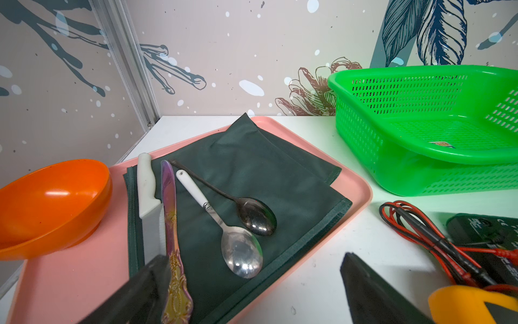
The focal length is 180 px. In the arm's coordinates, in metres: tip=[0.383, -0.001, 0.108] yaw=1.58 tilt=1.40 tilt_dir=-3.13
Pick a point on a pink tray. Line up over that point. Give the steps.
Pink tray: pixel (67, 280)
Going straight down, the gripper lands at: (257, 320)
Gap right in the image: about -0.185 m
Gap up in the image: about 0.029 m
Image right, in the arm's axes = (cos(yaw), sin(yaw)) = (cos(1.58), sin(1.58)) = (-0.009, 1.000)
Image up, in the arm's axes = (-sin(yaw), cos(yaw)) = (-1.000, -0.009)
Move = gap right * image right + gap up * image up = -0.185 * (-0.009, 1.000) + 0.029 * (-1.000, -0.009) = (-0.027, -0.185) m
Goal = tip + move = (0.383, -0.001) + (-0.027, -0.185) = (0.356, -0.186) m
Length of the move = sqrt((-0.027)^2 + (-0.185)^2) = 0.187 m
Lined up before moving (within 0.02 m)? 0.187 >= 0.02, so no
